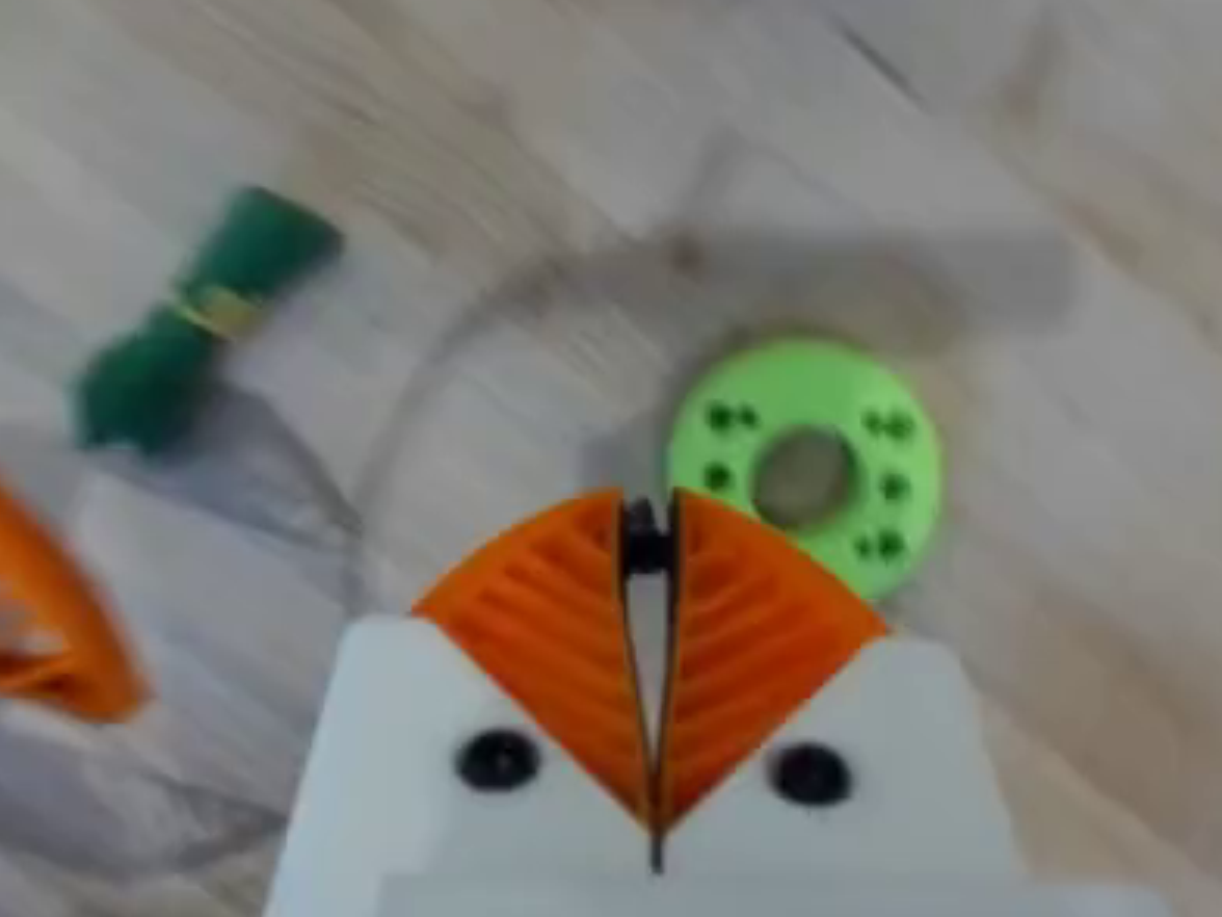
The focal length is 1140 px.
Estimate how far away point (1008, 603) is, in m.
0.397
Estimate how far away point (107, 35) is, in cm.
35.7
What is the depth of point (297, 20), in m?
0.358
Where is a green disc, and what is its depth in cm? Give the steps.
Pixel: (808, 444)
Endpoints: (701, 380), (941, 520)
Span in pixels = sqrt((941 - 701)**2 + (520 - 380)**2) = 278 px
True span ~ 9.1 cm
Distance = focal length * true span / span in pixels = 1140 * 9.1 / 278 = 37.3 cm
